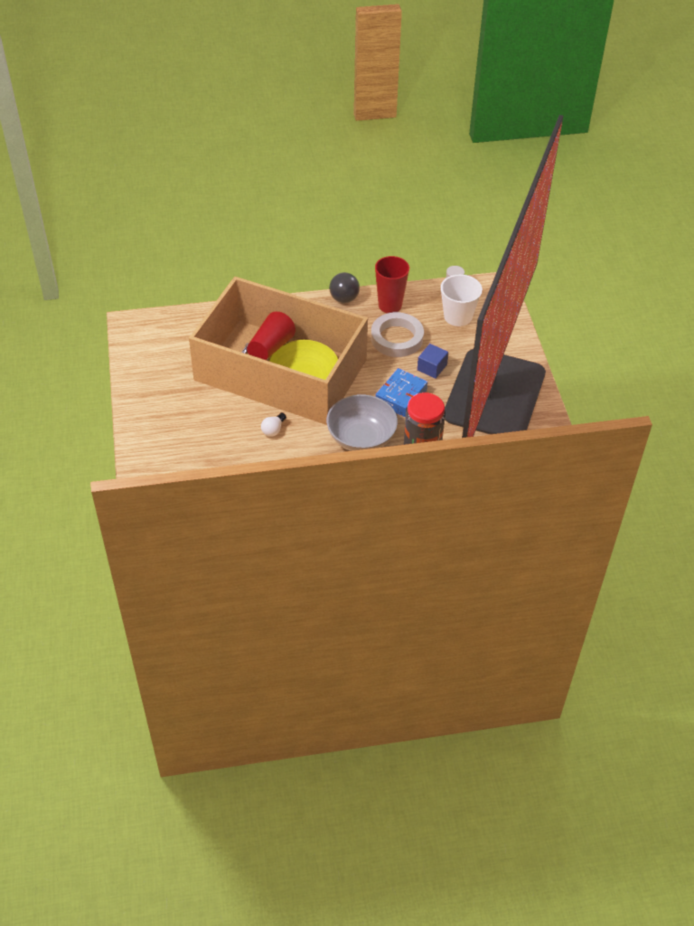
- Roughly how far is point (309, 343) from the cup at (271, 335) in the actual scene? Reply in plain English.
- 0.11 m or so.
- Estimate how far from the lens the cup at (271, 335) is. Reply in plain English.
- Close to 2.41 m.
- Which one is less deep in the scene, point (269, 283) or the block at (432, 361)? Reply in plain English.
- Looks like the block at (432, 361).
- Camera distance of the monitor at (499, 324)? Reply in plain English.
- Estimated at 2.14 m.
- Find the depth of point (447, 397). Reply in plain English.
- That's 2.44 m.
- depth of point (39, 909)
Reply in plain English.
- 2.48 m or so.
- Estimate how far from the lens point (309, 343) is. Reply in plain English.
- 2.48 m or so.
